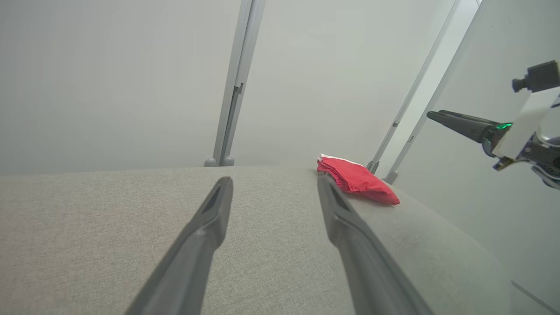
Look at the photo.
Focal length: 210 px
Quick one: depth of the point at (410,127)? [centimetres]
119.5 cm
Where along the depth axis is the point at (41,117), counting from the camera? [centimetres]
44.3 cm
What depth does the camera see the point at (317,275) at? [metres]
0.259 m
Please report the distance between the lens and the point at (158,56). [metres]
0.513 m
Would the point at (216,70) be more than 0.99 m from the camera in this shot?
no
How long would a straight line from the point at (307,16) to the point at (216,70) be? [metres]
0.343 m
